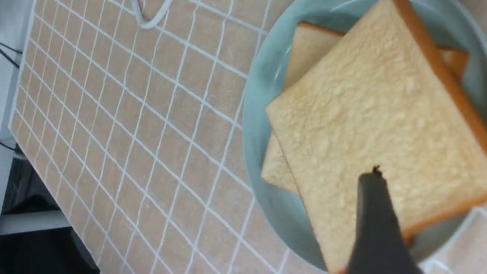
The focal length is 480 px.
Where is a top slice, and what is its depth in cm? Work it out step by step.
Location: (379, 125)
Edges: (333, 47), (423, 227)
Size in the image = sqrt((423 - 333)^2 + (227 - 47)^2) = 201 px
Actual size ≈ 11.0 cm
Depth = focal length * actual size / size in the image = 480 * 11.0 / 201 = 26.3 cm
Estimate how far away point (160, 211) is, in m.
0.487
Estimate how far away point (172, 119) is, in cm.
48.1
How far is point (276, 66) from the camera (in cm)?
36.2
